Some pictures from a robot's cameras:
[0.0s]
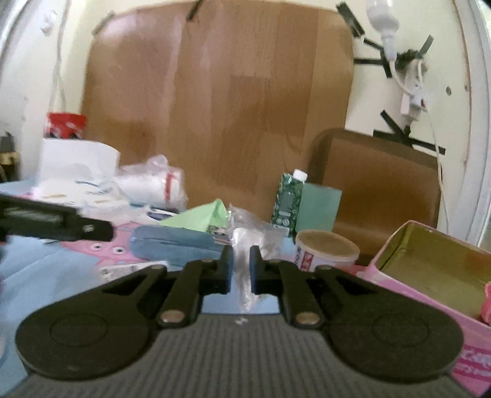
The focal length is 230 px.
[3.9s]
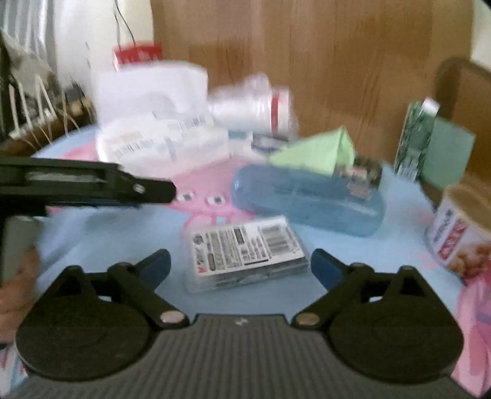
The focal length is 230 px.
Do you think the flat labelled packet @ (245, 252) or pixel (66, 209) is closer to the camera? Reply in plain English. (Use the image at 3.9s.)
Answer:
Should be the flat labelled packet @ (245, 252).
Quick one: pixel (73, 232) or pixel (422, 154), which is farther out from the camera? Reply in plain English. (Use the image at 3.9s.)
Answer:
Pixel (422, 154) is farther.
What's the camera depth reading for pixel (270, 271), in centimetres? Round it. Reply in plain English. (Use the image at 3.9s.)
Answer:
That's 14 cm.
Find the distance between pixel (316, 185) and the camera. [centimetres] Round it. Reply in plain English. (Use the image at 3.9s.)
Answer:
Somewhere near 18 cm.
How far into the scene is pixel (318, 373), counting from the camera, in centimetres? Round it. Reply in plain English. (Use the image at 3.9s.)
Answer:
4 cm, roughly.
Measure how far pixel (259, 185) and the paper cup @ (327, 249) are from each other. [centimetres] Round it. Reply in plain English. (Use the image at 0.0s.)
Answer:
Straight line: 26 cm.
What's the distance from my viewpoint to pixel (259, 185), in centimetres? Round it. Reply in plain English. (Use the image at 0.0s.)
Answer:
Approximately 48 cm.
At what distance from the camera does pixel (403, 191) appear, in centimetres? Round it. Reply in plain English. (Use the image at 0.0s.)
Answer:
About 40 cm.
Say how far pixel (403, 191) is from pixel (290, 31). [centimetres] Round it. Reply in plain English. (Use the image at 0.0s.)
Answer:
Approximately 42 cm.
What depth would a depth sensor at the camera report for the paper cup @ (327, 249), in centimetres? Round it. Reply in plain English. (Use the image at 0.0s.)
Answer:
I'd say 24 cm.
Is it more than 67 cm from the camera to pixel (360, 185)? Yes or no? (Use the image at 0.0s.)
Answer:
No
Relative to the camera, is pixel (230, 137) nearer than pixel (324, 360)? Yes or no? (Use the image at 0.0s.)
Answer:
No
